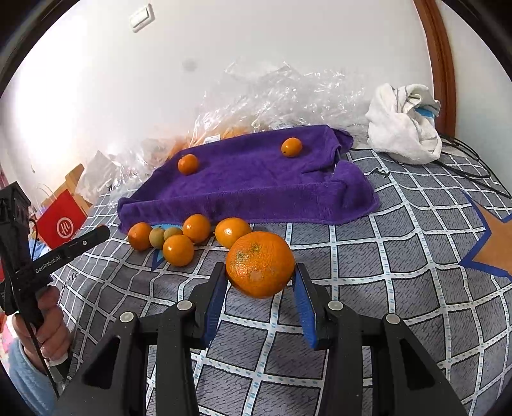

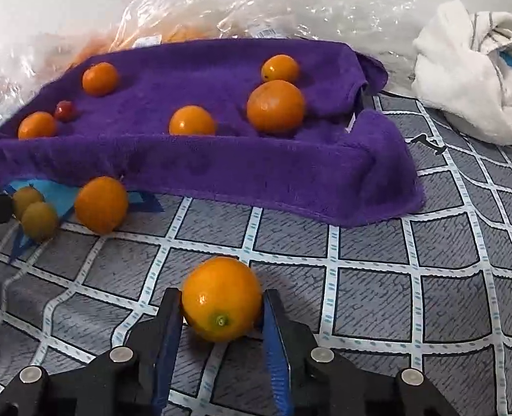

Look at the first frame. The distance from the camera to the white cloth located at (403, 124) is 20cm.
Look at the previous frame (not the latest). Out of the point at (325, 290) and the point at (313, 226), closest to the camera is the point at (325, 290).
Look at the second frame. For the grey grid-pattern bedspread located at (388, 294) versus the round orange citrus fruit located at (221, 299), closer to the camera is the round orange citrus fruit.
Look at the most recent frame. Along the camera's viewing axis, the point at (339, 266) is 14cm out.
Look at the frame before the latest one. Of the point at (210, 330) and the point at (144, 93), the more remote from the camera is the point at (144, 93).
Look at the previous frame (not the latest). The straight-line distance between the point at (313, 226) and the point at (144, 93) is 65cm.
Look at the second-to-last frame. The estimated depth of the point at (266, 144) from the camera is 35cm.
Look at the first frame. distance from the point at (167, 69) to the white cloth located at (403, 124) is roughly 59cm
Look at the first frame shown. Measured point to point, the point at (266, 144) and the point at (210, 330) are 34cm apart.
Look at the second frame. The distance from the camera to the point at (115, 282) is 14cm.
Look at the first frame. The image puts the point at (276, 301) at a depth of 14cm.
